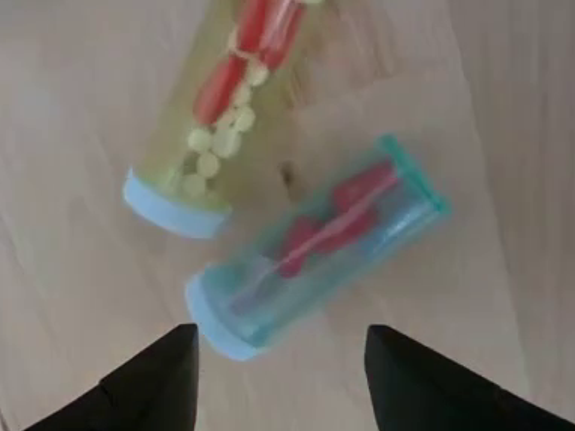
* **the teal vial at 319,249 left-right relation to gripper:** Right
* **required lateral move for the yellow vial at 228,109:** Left
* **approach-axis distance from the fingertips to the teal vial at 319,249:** 31 mm
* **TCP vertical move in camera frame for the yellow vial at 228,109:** Up
